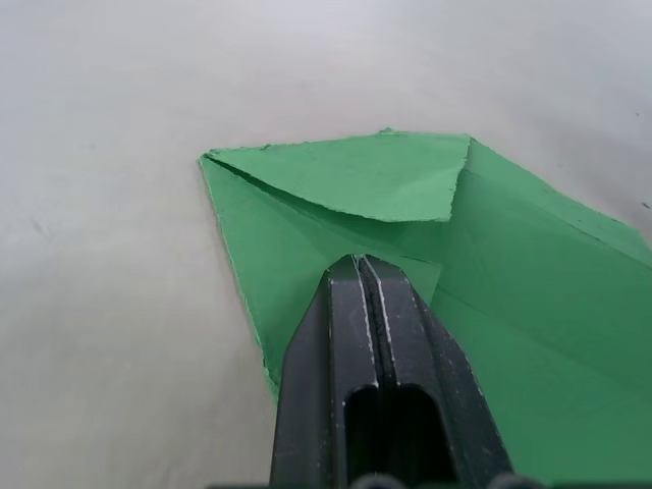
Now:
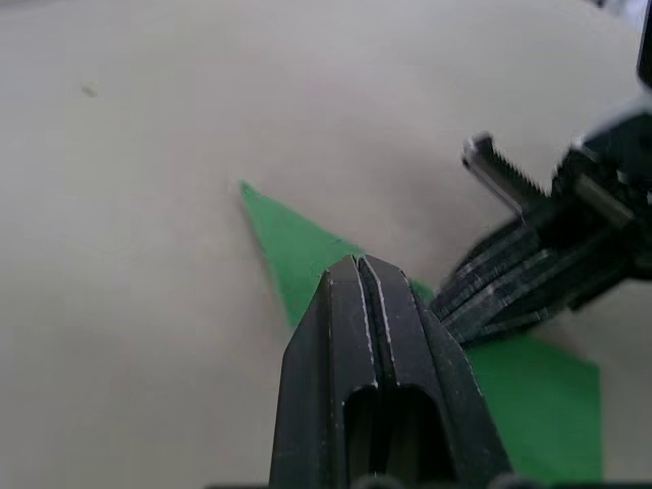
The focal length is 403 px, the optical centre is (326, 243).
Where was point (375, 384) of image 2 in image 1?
on the gripper
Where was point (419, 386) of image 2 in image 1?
on the gripper
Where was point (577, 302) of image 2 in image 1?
moved
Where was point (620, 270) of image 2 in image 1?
moved
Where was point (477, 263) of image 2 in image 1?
moved
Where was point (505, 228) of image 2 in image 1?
moved
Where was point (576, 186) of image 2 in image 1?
moved
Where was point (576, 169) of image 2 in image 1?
moved
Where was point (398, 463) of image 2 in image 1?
on the gripper
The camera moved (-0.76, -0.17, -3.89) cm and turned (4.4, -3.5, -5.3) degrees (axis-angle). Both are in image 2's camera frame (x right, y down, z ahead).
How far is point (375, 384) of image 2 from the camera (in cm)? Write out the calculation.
Match in image 1: it moves with the camera, so can't triangulate
Estimated depth ≈ 5.9 cm
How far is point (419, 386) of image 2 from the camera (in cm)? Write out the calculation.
Match in image 1: it moves with the camera, so can't triangulate
Estimated depth ≈ 5.8 cm
